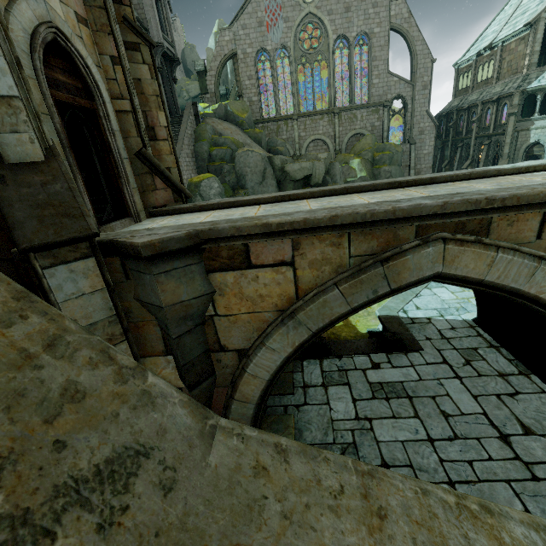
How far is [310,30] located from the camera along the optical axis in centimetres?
4394

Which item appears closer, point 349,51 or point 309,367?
point 309,367

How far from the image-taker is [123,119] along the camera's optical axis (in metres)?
7.08

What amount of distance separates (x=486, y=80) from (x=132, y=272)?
147 ft

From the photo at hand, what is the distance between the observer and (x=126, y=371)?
38.1 inches

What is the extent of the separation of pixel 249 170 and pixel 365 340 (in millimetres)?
16537

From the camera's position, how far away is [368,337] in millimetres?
10516

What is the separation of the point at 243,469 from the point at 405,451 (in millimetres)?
6305

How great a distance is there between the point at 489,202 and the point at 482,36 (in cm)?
4710

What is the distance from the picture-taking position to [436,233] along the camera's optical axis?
440 centimetres

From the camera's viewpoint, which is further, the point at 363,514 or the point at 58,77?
the point at 58,77

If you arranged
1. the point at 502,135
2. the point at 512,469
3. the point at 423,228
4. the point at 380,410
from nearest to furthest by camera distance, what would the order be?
the point at 423,228 → the point at 512,469 → the point at 380,410 → the point at 502,135

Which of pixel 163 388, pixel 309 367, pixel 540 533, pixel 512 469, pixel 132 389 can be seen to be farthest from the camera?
pixel 309 367

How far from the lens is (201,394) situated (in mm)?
5672

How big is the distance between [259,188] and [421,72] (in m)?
25.5

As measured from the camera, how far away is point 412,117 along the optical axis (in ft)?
106

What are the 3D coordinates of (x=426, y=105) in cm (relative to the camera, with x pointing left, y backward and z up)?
(-1789, -3189, 1958)

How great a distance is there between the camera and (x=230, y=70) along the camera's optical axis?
4725 cm

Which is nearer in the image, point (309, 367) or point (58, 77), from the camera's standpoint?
point (58, 77)

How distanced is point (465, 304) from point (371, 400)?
6.27 m

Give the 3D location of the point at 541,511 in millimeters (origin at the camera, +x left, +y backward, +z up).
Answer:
(-4473, -4551, -3975)

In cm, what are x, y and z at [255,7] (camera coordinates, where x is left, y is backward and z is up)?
(188, -2930, 2852)

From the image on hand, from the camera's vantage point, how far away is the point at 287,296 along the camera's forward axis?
502cm
